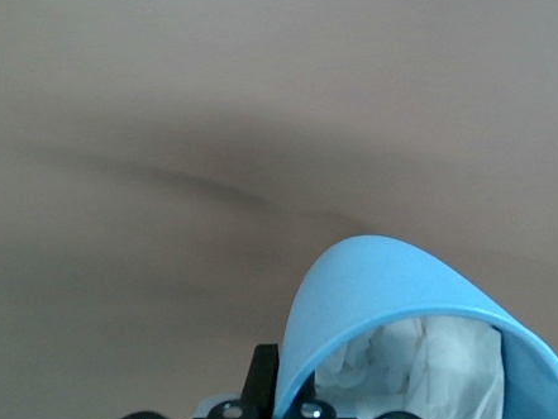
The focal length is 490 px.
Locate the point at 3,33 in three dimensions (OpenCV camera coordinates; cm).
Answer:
(-12.5, -8.0, 22.6)

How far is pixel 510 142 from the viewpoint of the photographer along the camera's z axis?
26.9cm

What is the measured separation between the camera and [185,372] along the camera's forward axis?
0.298 m

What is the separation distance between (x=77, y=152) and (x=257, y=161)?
89 mm

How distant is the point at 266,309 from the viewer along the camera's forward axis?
289 millimetres

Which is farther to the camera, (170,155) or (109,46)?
(170,155)

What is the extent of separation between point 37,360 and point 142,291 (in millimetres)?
71

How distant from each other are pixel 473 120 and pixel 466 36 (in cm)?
4.6

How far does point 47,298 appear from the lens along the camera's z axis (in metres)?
0.273

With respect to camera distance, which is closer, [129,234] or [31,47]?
[31,47]

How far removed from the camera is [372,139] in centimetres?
26.1

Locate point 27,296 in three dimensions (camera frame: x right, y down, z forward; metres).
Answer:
(-0.133, 0.046, 0.271)

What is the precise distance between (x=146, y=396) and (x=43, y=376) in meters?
0.058

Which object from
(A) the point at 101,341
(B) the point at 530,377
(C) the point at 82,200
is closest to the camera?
(B) the point at 530,377

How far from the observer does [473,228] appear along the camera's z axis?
28.5 centimetres

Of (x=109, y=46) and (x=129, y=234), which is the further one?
(x=129, y=234)

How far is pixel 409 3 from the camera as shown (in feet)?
0.782

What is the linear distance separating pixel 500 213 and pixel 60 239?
0.809ft

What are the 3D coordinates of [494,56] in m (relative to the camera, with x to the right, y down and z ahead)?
(0.115, -0.082, 0.251)

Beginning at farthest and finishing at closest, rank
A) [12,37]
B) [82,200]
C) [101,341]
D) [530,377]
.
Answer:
[101,341]
[82,200]
[12,37]
[530,377]

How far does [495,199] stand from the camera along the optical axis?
28.1 centimetres

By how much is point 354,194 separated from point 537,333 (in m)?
0.165

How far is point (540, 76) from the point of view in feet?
0.846
